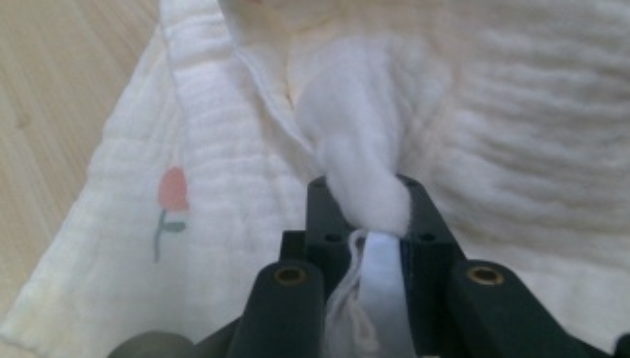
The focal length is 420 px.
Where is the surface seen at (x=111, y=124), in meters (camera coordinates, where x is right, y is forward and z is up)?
(-0.069, 0.143, 0.018)

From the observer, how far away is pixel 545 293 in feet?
0.290

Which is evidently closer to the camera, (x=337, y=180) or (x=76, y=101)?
(x=337, y=180)

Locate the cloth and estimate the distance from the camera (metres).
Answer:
(534,117), 0.104 metres

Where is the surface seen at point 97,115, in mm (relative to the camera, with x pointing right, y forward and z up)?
(-75, 147, 22)

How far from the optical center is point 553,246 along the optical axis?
3.65 inches

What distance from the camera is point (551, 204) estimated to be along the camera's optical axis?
95 mm

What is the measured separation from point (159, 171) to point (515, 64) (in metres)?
0.102

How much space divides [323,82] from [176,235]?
5.8cm

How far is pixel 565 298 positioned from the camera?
87 millimetres

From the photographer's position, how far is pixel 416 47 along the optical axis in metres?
0.128

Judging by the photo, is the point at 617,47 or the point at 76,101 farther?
the point at 76,101

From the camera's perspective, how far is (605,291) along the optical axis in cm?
8.7

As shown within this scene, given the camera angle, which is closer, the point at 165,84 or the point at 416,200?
the point at 416,200

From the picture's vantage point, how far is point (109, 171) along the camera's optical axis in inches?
5.25

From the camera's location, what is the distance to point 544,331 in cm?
5.6

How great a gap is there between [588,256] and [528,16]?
6.3 cm
